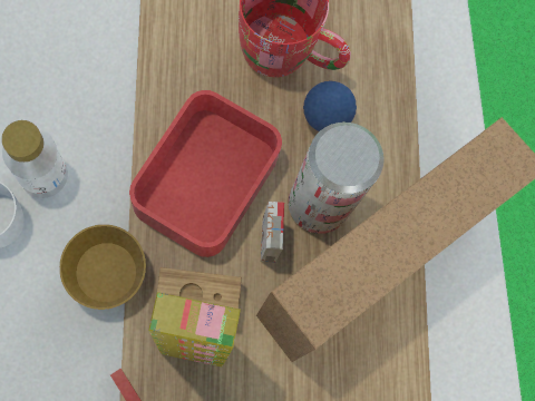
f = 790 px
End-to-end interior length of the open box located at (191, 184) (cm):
11 cm
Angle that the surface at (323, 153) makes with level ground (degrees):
0°
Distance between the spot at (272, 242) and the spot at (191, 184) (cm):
10 cm
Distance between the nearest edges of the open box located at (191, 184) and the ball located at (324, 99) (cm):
3 cm
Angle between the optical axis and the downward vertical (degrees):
16°
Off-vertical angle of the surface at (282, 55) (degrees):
2°
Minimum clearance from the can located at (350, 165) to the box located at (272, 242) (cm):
1 cm
